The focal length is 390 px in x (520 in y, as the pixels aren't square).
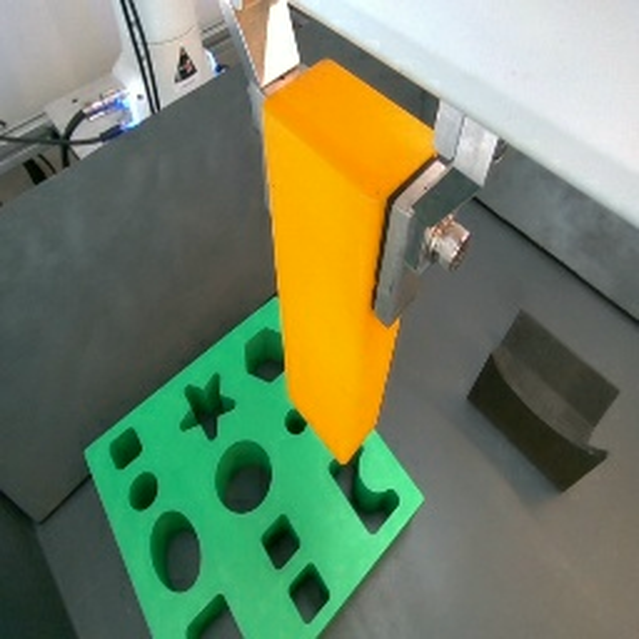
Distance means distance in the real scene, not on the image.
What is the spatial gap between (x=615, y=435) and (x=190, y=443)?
0.468 metres

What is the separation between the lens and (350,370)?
0.173 meters

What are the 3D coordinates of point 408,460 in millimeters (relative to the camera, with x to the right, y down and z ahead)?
(105, 113, 427)

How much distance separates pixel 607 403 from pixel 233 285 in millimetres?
449

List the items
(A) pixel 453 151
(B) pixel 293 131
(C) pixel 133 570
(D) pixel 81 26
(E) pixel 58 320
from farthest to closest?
(D) pixel 81 26 > (E) pixel 58 320 > (C) pixel 133 570 > (B) pixel 293 131 > (A) pixel 453 151

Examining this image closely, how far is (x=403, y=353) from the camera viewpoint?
1.607ft

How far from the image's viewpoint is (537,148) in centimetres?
6.8

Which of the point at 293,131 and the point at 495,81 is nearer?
the point at 495,81

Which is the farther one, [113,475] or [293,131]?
[113,475]

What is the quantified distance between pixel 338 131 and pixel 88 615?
0.400 m

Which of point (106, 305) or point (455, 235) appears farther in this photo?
point (106, 305)

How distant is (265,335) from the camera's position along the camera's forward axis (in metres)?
0.447

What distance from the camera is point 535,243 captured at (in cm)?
57.7

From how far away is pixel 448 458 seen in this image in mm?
429

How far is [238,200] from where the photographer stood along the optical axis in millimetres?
479

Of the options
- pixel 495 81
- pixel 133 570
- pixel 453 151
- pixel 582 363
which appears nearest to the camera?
pixel 495 81

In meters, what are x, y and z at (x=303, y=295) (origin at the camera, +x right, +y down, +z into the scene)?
(-0.004, -0.009, 0.172)

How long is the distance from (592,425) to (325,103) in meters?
0.462

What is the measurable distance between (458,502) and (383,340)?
292 millimetres

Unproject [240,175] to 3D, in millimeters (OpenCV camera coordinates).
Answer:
(-87, -134, 475)

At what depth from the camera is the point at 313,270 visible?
155 millimetres

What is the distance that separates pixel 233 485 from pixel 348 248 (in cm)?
33.0

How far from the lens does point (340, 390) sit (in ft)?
0.625
